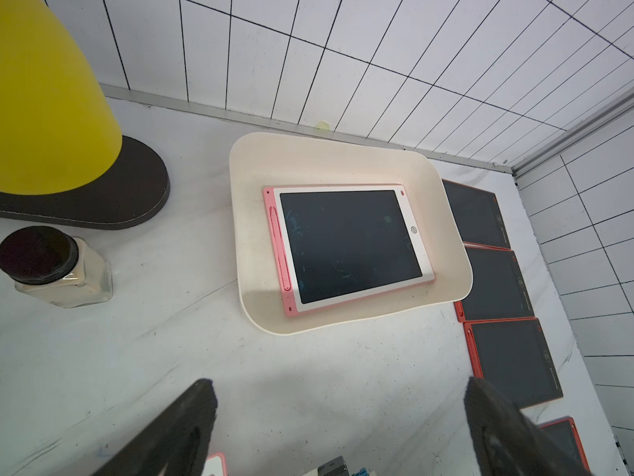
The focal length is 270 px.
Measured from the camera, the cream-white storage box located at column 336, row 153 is 43.3 centimetres away.
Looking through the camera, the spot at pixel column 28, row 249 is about 22.0 centimetres away.
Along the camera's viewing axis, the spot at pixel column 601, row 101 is 54.7 centimetres out.
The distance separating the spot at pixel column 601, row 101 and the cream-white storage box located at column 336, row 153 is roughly 62.0 centimetres.
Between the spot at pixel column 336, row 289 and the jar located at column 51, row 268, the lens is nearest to the jar located at column 51, row 268.
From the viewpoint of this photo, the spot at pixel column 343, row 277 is 40.6 centimetres away.
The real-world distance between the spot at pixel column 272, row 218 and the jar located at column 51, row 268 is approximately 23.1 centimetres.
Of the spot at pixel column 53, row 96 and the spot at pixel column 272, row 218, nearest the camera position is the spot at pixel column 53, row 96.
